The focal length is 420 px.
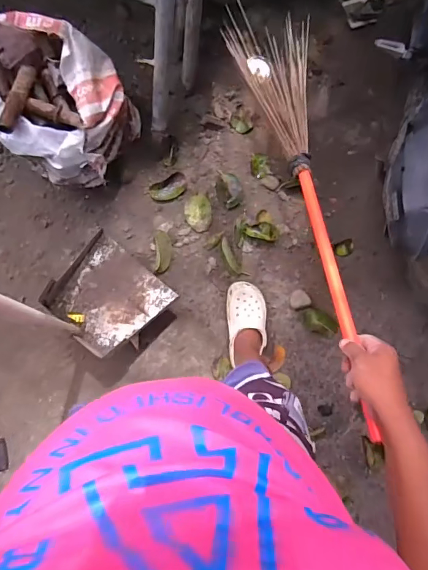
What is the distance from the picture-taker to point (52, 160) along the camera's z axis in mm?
1115

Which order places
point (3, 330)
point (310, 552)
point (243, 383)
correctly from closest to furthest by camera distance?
point (310, 552) < point (243, 383) < point (3, 330)

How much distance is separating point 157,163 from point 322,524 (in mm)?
1284

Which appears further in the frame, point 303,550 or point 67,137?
point 67,137

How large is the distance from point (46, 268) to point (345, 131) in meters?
1.115

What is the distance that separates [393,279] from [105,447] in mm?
1251

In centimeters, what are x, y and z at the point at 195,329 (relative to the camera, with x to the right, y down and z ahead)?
(-5.7, 14.4, 137.5)

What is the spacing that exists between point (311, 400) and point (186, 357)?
1.465 feet

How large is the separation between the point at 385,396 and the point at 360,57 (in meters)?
1.390

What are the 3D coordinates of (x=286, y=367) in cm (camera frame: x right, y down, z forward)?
(24.6, 27.5, 139.2)

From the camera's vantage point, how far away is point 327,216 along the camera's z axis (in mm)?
1394

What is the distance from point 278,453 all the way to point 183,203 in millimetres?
1149

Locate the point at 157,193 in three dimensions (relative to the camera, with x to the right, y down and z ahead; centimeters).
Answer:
(-18.1, -30.3, 138.3)

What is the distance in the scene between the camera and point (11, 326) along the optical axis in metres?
1.364

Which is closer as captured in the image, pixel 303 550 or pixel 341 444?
pixel 303 550

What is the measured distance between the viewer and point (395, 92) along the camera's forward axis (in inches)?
53.68

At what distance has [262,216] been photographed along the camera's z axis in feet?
4.563

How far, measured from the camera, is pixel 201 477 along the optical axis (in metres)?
0.275

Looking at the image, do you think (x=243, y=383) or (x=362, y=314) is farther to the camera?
(x=362, y=314)

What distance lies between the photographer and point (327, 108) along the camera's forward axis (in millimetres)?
1456

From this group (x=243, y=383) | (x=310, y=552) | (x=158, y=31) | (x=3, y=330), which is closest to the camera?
(x=310, y=552)

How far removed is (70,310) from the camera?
1226 mm

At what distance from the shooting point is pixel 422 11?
1.088 m
